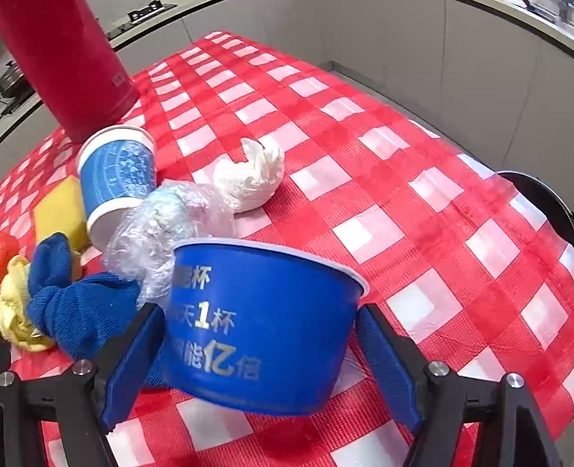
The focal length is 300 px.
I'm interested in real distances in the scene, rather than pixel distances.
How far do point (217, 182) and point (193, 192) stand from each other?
0.042 meters

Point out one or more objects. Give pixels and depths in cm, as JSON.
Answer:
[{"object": "blue paper bowl", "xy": [256, 325], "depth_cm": 8.4}, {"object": "red checked tablecloth", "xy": [424, 195], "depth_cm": 17.9}]

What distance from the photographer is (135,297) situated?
0.171m

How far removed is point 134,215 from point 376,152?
0.169 meters

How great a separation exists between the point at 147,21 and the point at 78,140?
4.157ft

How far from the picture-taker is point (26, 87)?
40.69 inches

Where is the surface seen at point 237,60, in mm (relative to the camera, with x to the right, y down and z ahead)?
(-62, -233, 345)

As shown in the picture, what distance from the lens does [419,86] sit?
1.299 metres

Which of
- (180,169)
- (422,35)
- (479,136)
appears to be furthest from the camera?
(479,136)

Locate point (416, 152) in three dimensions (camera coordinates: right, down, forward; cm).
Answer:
(9.8, -6.0, 20.0)

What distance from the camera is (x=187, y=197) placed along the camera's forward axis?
0.499ft

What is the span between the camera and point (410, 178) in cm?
18.8

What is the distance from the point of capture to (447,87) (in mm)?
1136

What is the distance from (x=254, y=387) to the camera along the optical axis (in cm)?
8.0

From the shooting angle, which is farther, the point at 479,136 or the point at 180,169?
the point at 479,136

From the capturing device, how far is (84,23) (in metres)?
0.227

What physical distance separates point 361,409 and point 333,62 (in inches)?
83.63

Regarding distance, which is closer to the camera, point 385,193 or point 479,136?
point 385,193
